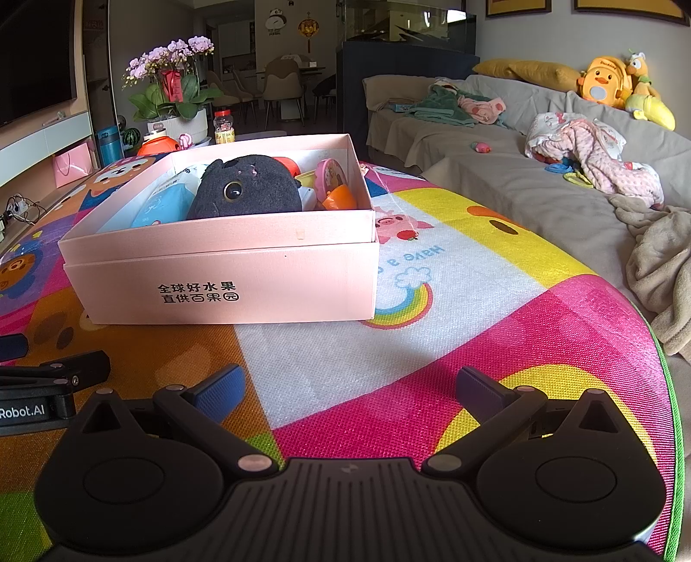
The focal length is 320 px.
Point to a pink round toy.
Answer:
[331,177]

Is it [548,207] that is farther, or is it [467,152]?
[467,152]

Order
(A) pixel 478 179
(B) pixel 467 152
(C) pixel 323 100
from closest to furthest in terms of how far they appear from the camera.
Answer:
(A) pixel 478 179 < (B) pixel 467 152 < (C) pixel 323 100

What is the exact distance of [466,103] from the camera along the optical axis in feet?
4.240

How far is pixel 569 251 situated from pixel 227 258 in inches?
21.34

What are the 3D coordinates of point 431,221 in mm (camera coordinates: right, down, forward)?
(73, -64, 282)

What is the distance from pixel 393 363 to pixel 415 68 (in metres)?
2.219

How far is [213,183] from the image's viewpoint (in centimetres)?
15.1

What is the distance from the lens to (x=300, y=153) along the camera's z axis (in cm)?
29.2

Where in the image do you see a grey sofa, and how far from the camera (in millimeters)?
(497, 173), 729 millimeters

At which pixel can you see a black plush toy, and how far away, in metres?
(246, 190), 0.149 metres

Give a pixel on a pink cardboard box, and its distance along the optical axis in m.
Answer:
[242,277], 0.161 m

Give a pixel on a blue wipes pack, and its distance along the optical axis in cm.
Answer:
(160, 203), 21.0 cm

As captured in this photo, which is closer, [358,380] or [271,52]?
[358,380]

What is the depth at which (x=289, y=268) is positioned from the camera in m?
0.160

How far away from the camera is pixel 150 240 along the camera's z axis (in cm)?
14.3

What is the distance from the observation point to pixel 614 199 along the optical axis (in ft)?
1.844

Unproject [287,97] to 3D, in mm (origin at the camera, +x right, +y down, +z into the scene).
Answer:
(-744, -2279, 3229)

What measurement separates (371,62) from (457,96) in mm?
690

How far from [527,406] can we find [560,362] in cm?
10.3

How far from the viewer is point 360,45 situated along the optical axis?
5.364ft

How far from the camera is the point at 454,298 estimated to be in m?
0.198
